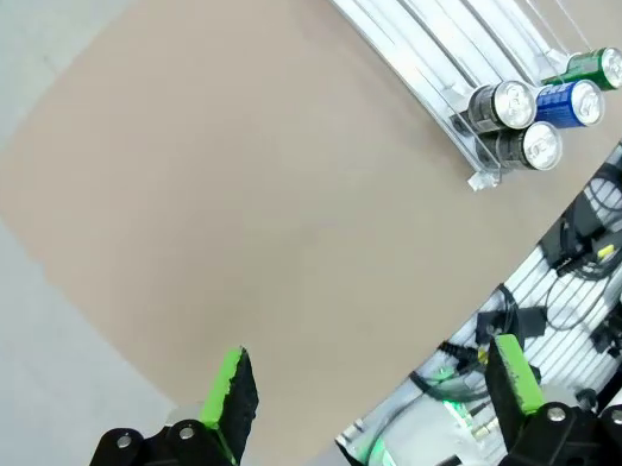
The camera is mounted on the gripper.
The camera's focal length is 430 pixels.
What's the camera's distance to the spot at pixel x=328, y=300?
Relative to the camera, the spot at pixel x=328, y=300 sits at a depth of 527 millimetres.
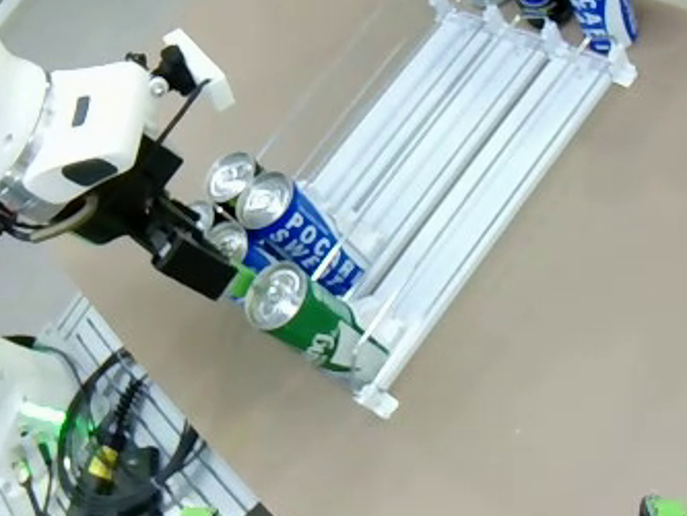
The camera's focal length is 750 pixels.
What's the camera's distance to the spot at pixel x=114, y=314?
Relative to the camera, the spot at pixel x=114, y=314 sits at a depth of 839 millimetres.
